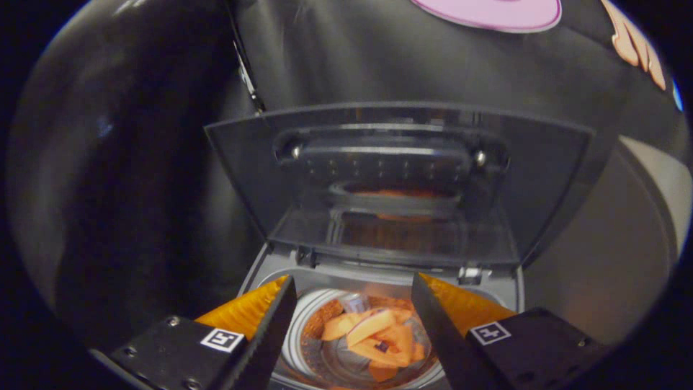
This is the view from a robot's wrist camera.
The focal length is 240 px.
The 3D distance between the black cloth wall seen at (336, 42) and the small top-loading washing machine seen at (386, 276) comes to 39.1 cm.
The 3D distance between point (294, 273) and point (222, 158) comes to 18.6 cm.
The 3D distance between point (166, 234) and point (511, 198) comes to 43.1 cm.
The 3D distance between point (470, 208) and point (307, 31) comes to 36.1 cm.
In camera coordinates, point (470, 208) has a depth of 17.5 cm.
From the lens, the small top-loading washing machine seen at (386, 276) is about 25.5 cm away.
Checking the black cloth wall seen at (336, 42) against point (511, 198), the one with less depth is point (511, 198).
